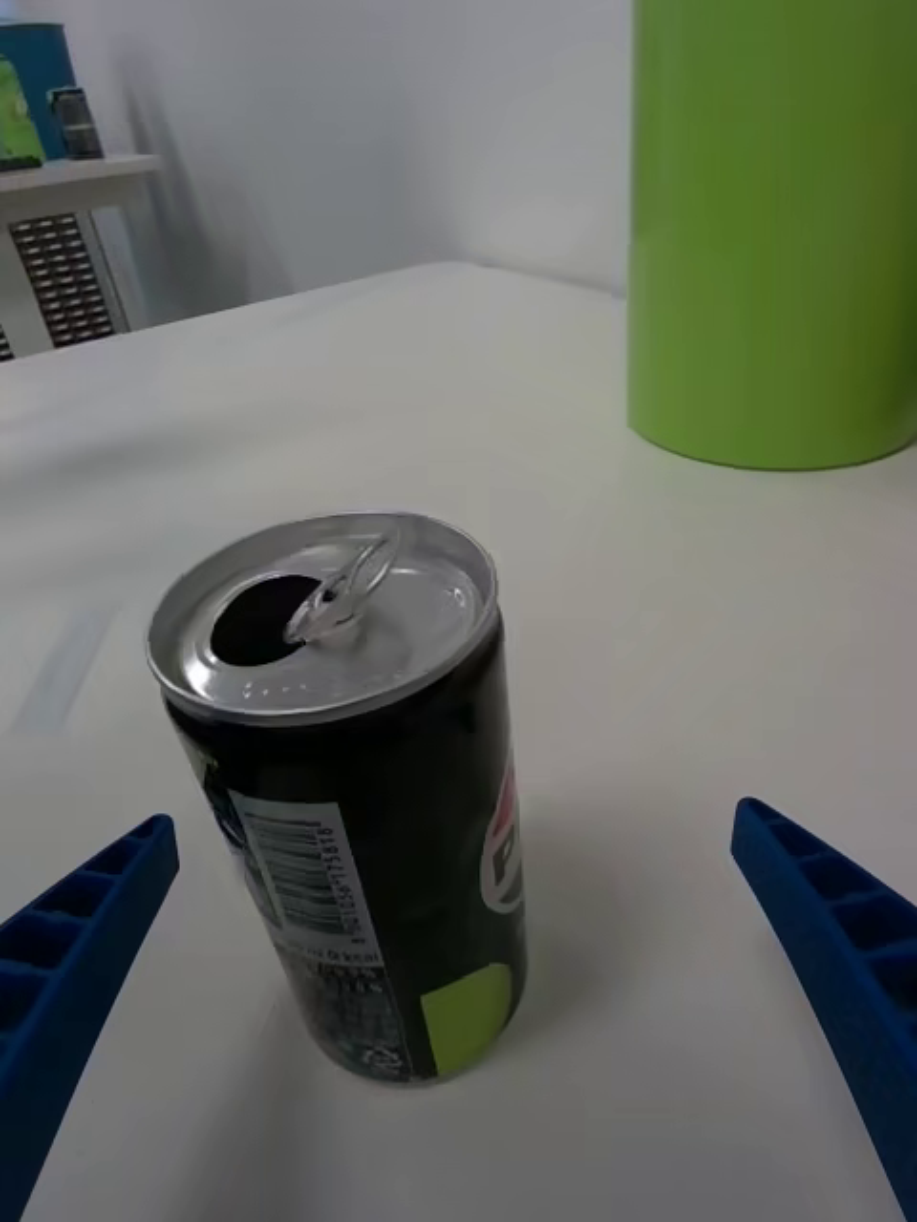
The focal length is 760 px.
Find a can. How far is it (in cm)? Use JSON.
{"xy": [344, 802], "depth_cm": 10.1}
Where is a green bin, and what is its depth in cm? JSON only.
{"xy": [774, 230], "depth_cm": 30.1}
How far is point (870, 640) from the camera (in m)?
0.25
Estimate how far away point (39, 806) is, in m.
0.22
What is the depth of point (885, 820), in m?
0.19
